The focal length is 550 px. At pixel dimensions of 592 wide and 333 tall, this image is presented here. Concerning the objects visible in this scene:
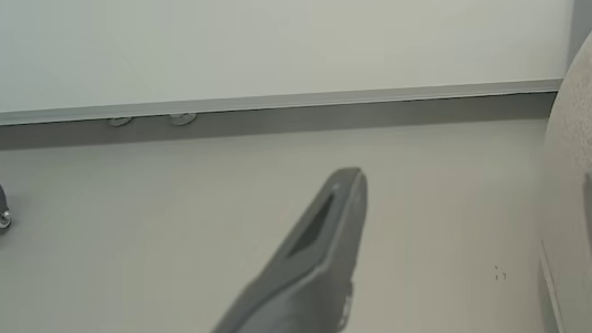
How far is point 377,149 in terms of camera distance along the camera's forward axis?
79.0 centimetres

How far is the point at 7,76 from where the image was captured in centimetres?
84.7

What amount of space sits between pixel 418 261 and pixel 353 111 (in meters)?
0.317

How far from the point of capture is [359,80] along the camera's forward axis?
75.0 centimetres

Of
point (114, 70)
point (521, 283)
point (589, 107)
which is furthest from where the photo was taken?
point (114, 70)

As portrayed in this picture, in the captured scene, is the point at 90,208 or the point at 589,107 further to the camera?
the point at 90,208

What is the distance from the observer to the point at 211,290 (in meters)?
0.673

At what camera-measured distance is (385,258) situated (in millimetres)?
643

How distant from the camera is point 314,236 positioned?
3.80 inches

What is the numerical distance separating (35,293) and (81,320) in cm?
8.3

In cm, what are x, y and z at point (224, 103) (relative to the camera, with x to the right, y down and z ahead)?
(-9.5, -8.8, 81.6)

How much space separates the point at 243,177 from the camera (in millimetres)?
808

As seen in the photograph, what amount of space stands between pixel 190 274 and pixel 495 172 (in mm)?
405

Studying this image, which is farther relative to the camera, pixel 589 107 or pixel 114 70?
pixel 114 70

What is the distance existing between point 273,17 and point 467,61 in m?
0.251

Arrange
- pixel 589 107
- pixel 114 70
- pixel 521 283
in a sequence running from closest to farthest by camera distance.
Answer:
pixel 589 107 → pixel 521 283 → pixel 114 70

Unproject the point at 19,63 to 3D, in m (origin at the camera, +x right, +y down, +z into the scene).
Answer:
(-0.348, -0.133, 0.828)

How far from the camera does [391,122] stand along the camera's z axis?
829mm

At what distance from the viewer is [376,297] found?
608 millimetres

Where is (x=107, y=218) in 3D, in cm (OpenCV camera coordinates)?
(-23.8, 6.9, 80.5)

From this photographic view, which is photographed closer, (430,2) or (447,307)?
(447,307)

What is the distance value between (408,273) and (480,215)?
0.408 feet

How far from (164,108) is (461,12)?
0.434 metres
